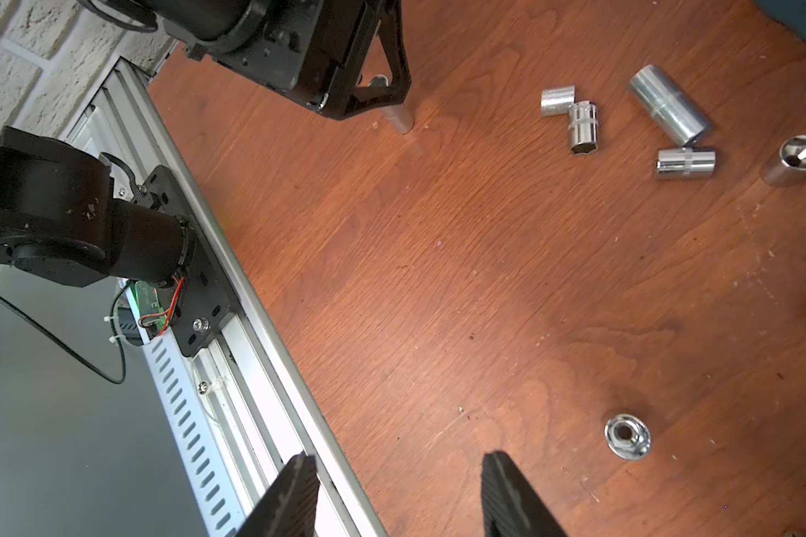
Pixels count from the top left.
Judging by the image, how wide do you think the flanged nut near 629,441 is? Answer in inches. 0.8 in
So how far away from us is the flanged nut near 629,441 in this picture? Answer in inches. 7.1 in
